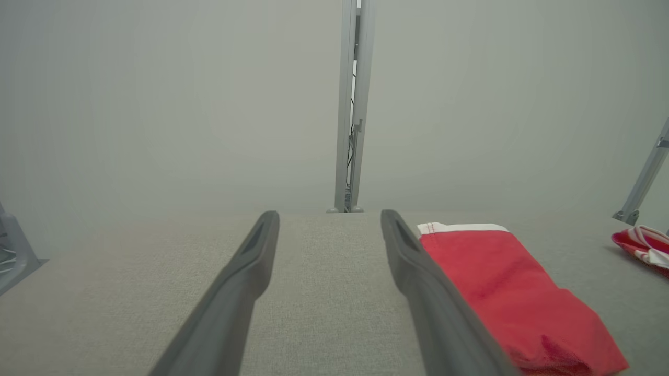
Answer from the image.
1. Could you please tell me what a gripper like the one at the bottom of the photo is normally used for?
A gripper is normally used for grasping, holding and moving objects.
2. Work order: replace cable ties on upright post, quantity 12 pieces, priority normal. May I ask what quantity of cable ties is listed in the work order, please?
12 pieces
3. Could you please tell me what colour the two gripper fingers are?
The two gripper fingers are grey.
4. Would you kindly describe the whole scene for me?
Two gripper fingers reach out over a flat, pale surface. A folded piece of red fabric with a white edge lies to the right, and another red and white item is partly in view at the far right. Behind the surface are metal posts and a plain, pale background.
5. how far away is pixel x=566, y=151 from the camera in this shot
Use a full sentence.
The estimated depth of pixel x=566, y=151 from the camera is 74.6cm.
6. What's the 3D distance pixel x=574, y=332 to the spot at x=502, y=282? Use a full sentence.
Between pixel x=574, y=332 and the spot at x=502, y=282, the distance is 6.6cm.
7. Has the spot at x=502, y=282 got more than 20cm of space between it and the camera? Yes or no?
yes
